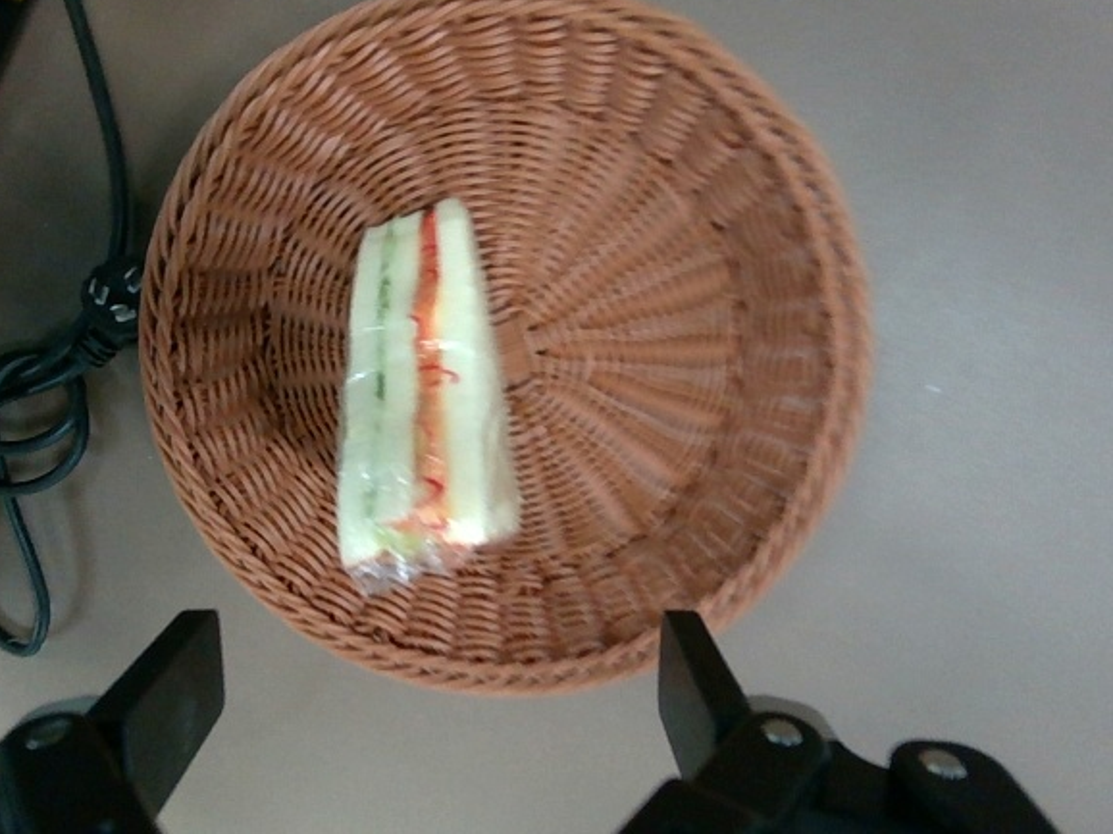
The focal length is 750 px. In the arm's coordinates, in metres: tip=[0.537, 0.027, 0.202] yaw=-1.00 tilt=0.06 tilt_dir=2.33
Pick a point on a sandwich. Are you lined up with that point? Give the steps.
Sandwich: at (428, 390)
Where the gripper would land: (479, 496)
Error right in the picture: about -0.020 m
Error up in the picture: about 0.030 m
Picture right, in the arm's axes = (cos(yaw), sin(yaw)) = (cos(-1.00), sin(-1.00)) = (0.540, -0.841)
Picture up, in the arm's axes = (-sin(yaw), cos(yaw)) = (0.841, 0.540)
Move = error right * picture right + error up * picture up = -0.020 * (0.540, -0.841) + 0.030 * (0.841, 0.540) = (0.014, 0.033) m
New position = tip + move = (0.537, 0.027) + (0.014, 0.033) = (0.551, 0.060) m
Length of the move = sqrt(0.014^2 + 0.033^2) = 0.036 m
Lined up (within 0.02 m)? 0.036 >= 0.02, so no
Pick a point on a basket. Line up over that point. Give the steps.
Basket: at (688, 199)
Where the gripper would land: (479, 496)
Error right in the picture: about 0.084 m
Error up in the picture: about 0.099 m
Picture right, in the arm's axes = (cos(yaw), sin(yaw)) = (cos(-1.00), sin(-1.00)) = (0.540, -0.841)
Picture up, in the arm's axes = (-sin(yaw), cos(yaw)) = (0.841, 0.540)
Move = error right * picture right + error up * picture up = 0.084 * (0.540, -0.841) + 0.099 * (0.841, 0.540) = (0.129, -0.017) m
New position = tip + move = (0.537, 0.027) + (0.129, -0.017) = (0.666, 0.010) m
Length of the move = sqrt(0.129^2 + (-0.017)^2) = 0.130 m
Lined up before moving (within 0.02 m)? 0.130 >= 0.02, so no
